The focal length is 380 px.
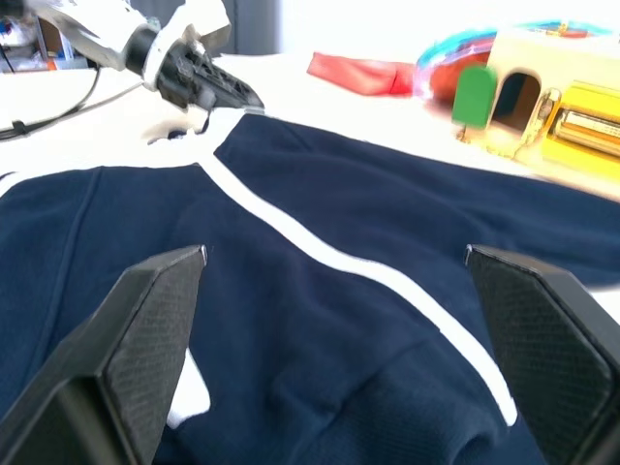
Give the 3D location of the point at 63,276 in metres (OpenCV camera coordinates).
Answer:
(-0.122, 0.023, 0.191)

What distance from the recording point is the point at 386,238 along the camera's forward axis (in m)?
0.24

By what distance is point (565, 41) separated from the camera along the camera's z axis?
1.269 ft

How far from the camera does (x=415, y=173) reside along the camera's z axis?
1.001 ft

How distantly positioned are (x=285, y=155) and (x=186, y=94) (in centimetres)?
11.9

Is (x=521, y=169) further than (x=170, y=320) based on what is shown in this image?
Yes

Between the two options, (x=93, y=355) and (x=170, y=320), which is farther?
(x=170, y=320)

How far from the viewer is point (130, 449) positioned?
6.2cm

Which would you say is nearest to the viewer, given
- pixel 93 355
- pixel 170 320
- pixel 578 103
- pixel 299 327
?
pixel 93 355

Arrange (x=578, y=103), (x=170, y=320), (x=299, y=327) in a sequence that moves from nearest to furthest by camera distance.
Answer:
(x=170, y=320) → (x=299, y=327) → (x=578, y=103)

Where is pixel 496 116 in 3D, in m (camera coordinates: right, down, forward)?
(0.225, -0.134, 0.451)

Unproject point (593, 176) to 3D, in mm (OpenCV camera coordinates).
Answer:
(279, -52, 369)

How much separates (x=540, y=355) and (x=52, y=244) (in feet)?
0.78

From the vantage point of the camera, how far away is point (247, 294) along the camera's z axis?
0.18 metres

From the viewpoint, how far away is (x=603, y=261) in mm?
257

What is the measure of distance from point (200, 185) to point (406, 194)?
0.487 feet

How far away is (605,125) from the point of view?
1.166 ft

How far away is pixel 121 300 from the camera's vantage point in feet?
0.22

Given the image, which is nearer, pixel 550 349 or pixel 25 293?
pixel 550 349

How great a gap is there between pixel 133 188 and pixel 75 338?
0.22 metres

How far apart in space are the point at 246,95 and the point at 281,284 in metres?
0.24

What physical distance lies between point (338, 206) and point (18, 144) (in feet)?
1.12

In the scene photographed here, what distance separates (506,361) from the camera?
0.271 feet
